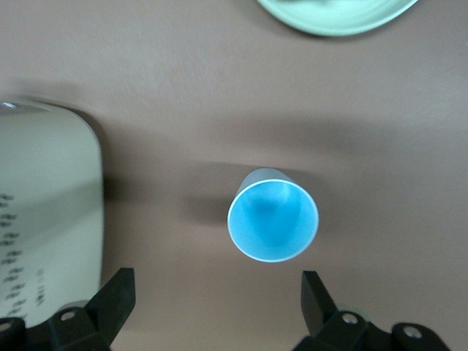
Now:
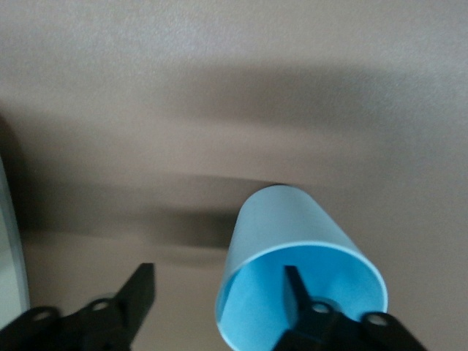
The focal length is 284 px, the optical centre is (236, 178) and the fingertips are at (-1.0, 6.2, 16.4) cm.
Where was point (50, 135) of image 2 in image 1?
[130, 138]
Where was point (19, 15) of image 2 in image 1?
[120, 71]
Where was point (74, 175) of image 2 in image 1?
[141, 163]
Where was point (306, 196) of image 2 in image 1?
[283, 174]
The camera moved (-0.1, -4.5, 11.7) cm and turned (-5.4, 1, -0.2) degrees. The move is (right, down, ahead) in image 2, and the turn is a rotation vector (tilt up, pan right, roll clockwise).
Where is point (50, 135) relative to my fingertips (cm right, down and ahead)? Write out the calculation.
Match in image 1: (130, 138)
Lens distortion: small
Corrected for the turn = (130, 138) rotated by (5.4, -1, 0.2) degrees = (123, 109)
Shift in x = 123 - 50 = 73 px
Pixels from centre = 123 - 236 = -113 px
Depth = (focal length * move right - pixels from centre * move ahead) / shift = (284 * (-0.1) - (-113) * 11.7) / 73 = (-28.4 - (-1322.1)) / 73 = 1293.7 / 73 = 17.7 cm
Right of the camera = (x - centre x) * depth / focal length = (50 - 236) * 17.7 / 284 = -11.6 cm
Down from the camera = (y - centre y) * depth / focal length = (135 - 178) * 17.7 / 284 = -2.7 cm
From the fingertips = (right, down, depth) - fingertips = (-11.6, -2.7, 17.7) - (-1.0, 6.2, 16.4) = (-10.6, -8.9, 1.3) cm
Is that point where the fingertips would close? no
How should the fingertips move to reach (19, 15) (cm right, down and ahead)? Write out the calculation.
Match in image 1: (120, 71)
Lens distortion: small
Corrected for the turn = (120, 71) rotated by (5.4, -1, 0.2) degrees = (110, 38)
Shift in x = 110 - 19 = 91 px
Pixels from centre = 110 - 236 = -126 px
Depth = (focal length * move right - pixels from centre * move ahead) / shift = (284 * (-0.1) - (-126) * 11.7) / 91 = (-28.4 - (-1474.2)) / 91 = 1445.8 / 91 = 15.9 cm
Right of the camera = (x - centre x) * depth / focal length = (19 - 236) * 15.9 / 284 = -12.1 cm
Down from the camera = (y - centre y) * depth / focal length = (15 - 178) * 15.9 / 284 = -9.1 cm
From the fingertips = (right, down, depth) - fingertips = (-12.1, -9.1, 15.9) - (-1.0, 6.2, 16.4) = (-11.1, -15.3, -0.5) cm
Is that point where the fingertips would close? no
